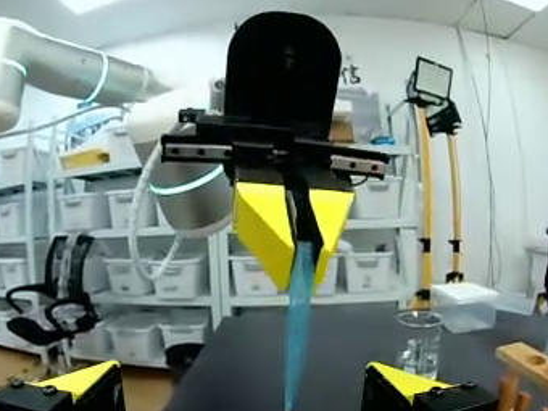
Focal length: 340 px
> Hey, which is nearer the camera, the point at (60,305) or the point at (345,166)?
That would be the point at (345,166).
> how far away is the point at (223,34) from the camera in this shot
The depth is 2.50 m.
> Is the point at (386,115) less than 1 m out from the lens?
no
